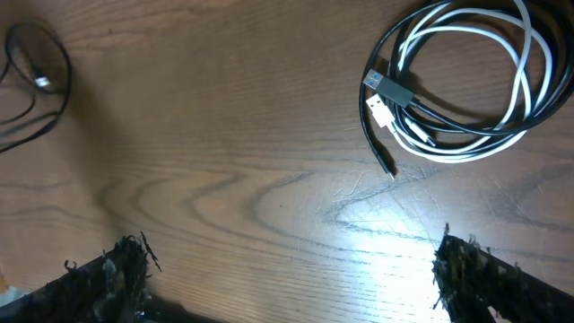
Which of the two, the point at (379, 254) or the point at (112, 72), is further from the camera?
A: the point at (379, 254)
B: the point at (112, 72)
B
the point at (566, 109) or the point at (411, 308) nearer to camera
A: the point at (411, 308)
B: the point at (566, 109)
B
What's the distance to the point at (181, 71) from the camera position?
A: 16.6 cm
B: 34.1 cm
B
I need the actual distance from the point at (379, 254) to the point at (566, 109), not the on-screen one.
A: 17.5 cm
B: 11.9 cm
A
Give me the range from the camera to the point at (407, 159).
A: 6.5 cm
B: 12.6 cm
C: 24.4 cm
C
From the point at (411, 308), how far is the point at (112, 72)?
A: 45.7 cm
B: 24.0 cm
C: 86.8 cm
A
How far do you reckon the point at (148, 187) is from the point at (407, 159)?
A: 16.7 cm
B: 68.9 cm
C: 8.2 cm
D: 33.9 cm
D
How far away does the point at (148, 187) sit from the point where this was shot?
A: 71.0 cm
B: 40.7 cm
B
